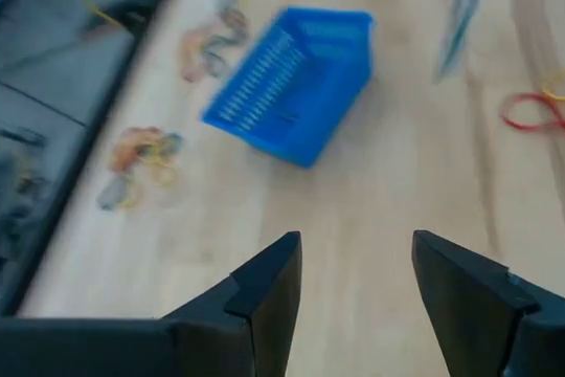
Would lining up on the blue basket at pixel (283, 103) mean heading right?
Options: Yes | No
No
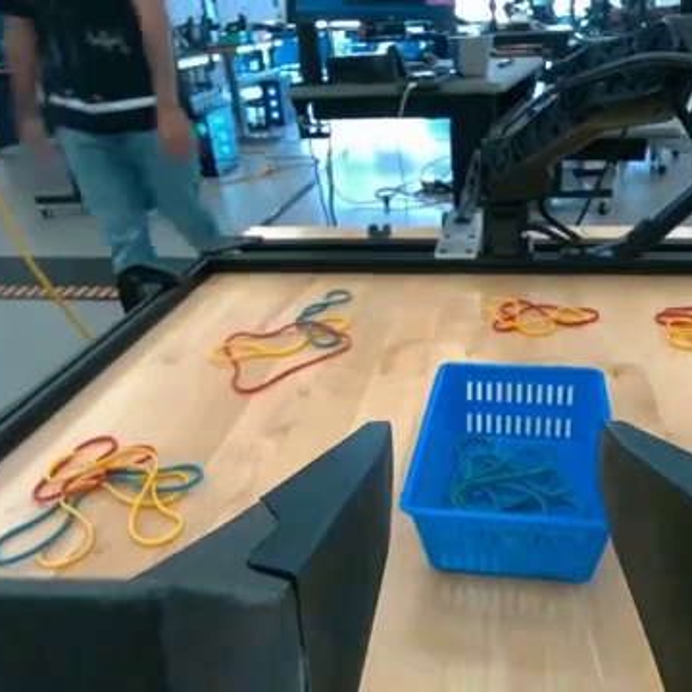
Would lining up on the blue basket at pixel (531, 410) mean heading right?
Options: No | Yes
Yes
